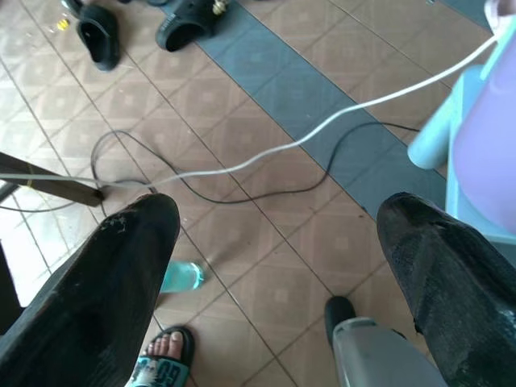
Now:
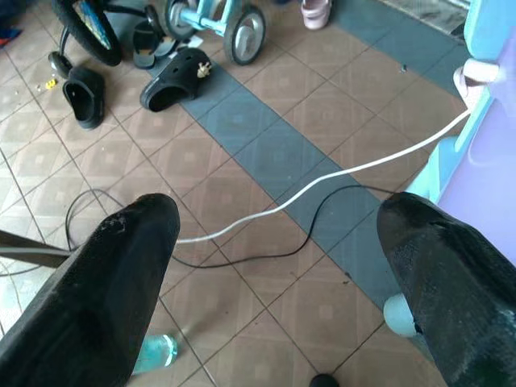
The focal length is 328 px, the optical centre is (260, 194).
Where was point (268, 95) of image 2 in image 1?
[287, 32]
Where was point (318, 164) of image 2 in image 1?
[338, 102]
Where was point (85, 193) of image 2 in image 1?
[107, 134]
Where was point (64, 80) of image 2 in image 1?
[76, 19]
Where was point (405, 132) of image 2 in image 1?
[428, 68]
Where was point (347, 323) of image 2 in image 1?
[361, 253]
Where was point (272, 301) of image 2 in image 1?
[291, 233]
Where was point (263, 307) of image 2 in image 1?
[282, 239]
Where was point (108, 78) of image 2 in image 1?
[121, 17]
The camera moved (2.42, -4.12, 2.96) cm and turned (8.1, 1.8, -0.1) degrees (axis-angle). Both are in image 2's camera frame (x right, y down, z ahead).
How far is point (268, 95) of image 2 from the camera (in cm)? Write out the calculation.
Same point in image 1: (287, 32)
Lens distortion: small
Corrected for the turn = (287, 32) rotated by (-8.1, -1.8, 0.1) degrees = (276, 87)
Parallax in x = 276 - 268 = 8 px, too small to triangulate
Depth by eye ≈ 100.6 cm
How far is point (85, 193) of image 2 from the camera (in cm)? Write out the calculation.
Same point in image 1: (107, 134)
Lens distortion: small
Corrected for the turn = (107, 134) rotated by (-8.1, -1.8, 0.1) degrees = (97, 180)
Parallax in y = 180 - 193 = -13 px
Pixels from centre = 180 - 194 = -14 px
Depth = (focal length × move down - pixels from centre × move ahead) / parallax = (328 × (-4.12) - (-14) × 2.96) / (-13) = (-1351.36 - (-41.44)) / (-13) = -1309.92 / (-13) = 100.8 cm
